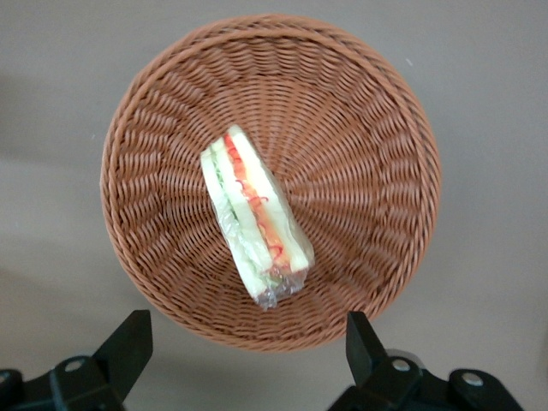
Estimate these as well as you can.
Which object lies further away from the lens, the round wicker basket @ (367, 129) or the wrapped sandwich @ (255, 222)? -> the round wicker basket
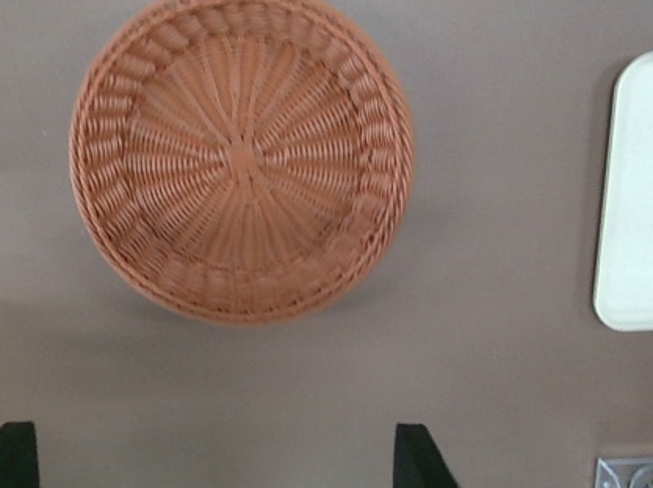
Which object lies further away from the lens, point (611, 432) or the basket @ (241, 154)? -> point (611, 432)
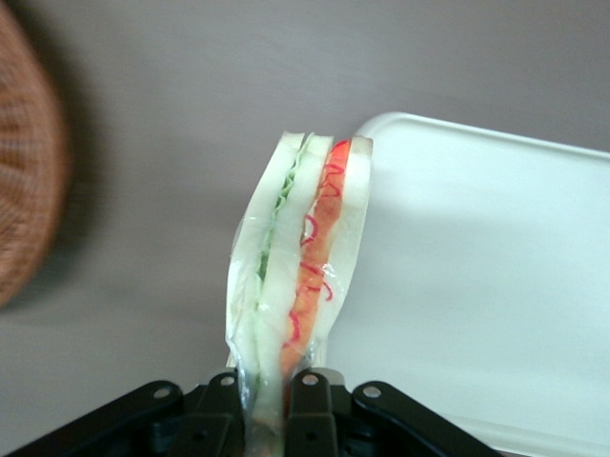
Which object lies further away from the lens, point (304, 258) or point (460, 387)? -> point (460, 387)
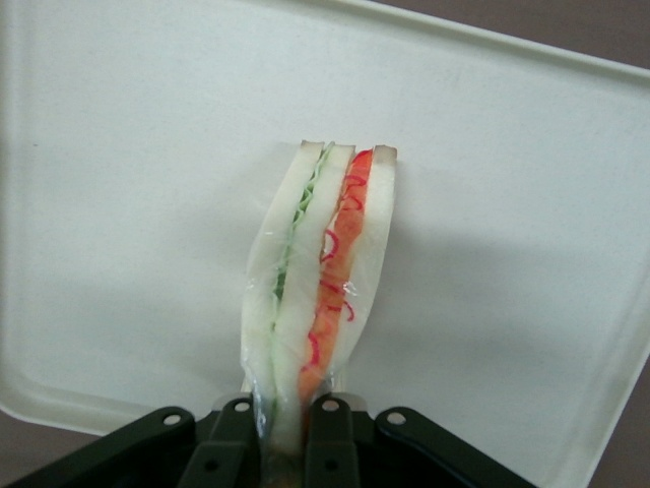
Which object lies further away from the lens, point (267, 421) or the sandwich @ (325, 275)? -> the sandwich @ (325, 275)
